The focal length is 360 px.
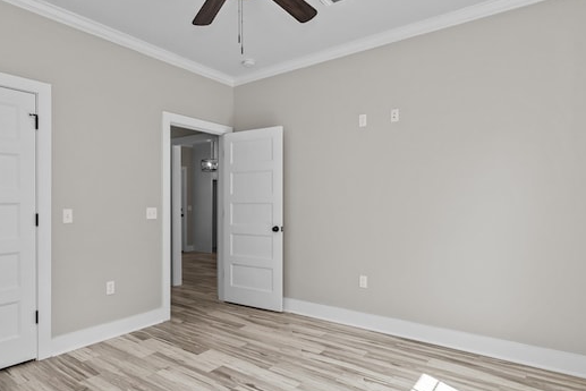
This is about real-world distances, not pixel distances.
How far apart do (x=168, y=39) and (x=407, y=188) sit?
267 cm

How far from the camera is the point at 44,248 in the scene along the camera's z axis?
2.78 m

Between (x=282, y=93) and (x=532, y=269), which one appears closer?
(x=532, y=269)

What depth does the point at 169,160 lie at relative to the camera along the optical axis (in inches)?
151

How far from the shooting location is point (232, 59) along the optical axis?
13.2ft

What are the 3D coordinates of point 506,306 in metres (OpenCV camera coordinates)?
(1.68, 0.89, 2.95)

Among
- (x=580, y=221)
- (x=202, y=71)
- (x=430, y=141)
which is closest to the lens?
(x=580, y=221)

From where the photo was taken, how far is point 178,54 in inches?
152

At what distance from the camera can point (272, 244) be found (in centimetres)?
410

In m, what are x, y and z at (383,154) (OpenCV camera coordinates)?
(0.86, -0.39, 3.57)

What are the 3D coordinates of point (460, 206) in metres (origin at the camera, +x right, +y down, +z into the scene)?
(1.41, 0.10, 3.16)

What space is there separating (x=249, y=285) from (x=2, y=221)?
98.0 inches

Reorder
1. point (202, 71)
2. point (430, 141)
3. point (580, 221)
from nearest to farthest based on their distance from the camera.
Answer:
point (580, 221) < point (430, 141) < point (202, 71)

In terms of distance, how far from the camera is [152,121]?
12.1 feet

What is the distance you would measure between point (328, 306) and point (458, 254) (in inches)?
55.8

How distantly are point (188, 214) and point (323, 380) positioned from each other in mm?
7207

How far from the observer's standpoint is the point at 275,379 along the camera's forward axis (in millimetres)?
2525

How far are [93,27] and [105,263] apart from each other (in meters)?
2.09

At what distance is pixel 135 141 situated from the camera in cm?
351

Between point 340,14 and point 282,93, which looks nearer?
point 340,14

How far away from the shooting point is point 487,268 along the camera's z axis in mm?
3028

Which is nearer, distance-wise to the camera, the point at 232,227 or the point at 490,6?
the point at 490,6

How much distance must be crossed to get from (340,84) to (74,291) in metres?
3.19
